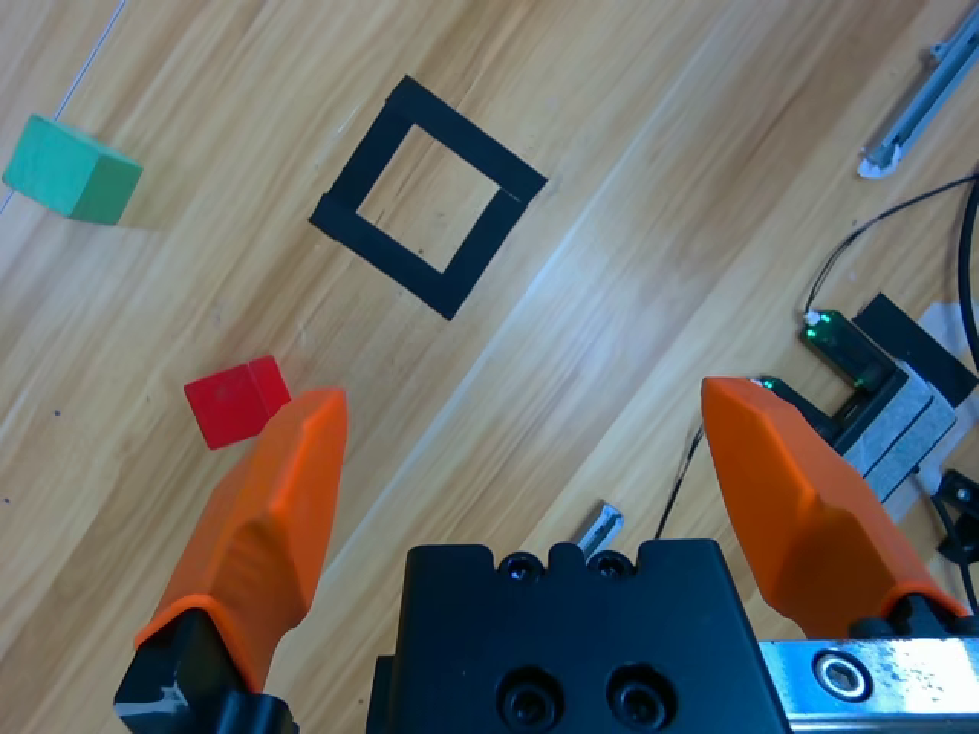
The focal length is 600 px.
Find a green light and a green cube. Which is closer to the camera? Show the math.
Green light: pixel (857, 360), depth ~ 35.7 cm
Green cube: pixel (69, 172), depth ~ 31.4 cm
Depths: 31.4 < 35.7
Closer to the camera: green cube
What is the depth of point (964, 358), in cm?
37.1
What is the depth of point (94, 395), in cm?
37.1
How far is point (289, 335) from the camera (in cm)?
36.7
